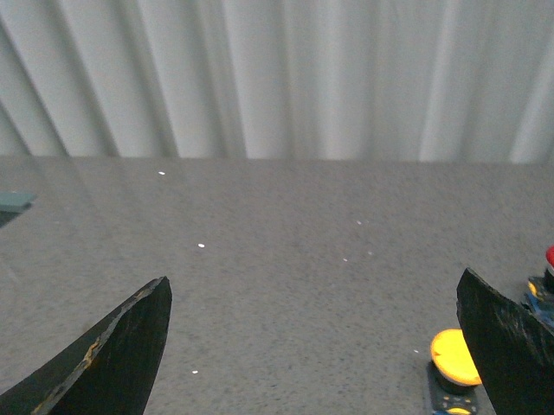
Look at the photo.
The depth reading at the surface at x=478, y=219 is 0.446 m.
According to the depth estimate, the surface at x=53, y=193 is 0.659 m from the camera.
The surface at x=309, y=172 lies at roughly 0.610 m from the camera.
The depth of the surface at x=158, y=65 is 0.613 m.
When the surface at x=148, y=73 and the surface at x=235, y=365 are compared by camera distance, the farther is the surface at x=148, y=73.
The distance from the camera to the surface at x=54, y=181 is 0.702 m.
